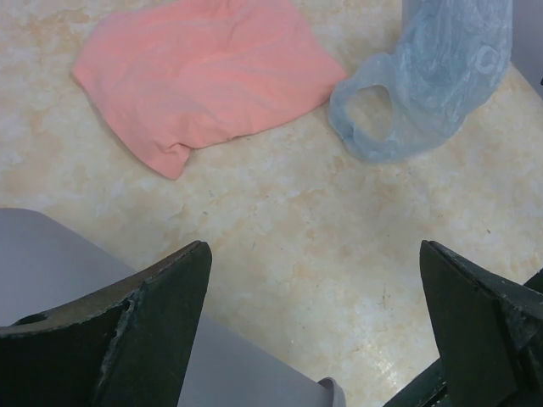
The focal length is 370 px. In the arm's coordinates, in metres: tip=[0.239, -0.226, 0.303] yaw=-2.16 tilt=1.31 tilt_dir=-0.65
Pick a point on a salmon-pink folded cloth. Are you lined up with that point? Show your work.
Salmon-pink folded cloth: pixel (203, 76)
Where the gripper would land if it went straight down: (252, 326)
Gap right in the image ≈ -0.091 m
Gap up in the image ≈ 0.309 m
Image right, in the arm's axes = (cos(yaw), sin(yaw)) = (cos(-2.16), sin(-2.16)) = (-0.556, -0.831)
Image up, in the arm's axes = (-sin(yaw), cos(yaw)) = (0.831, -0.556)
Move = gap right · image right + gap up · image up = -0.091 · (-0.556, -0.831) + 0.309 · (0.831, -0.556) = (0.307, -0.096) m
Goal = tip + move = (0.239, -0.226) + (0.307, -0.096) = (0.546, -0.322) m
Distance to move = √(0.307² + (-0.096)²) = 0.322 m
Lined up (within 0.02 m)? 0.322 ≥ 0.02, so no
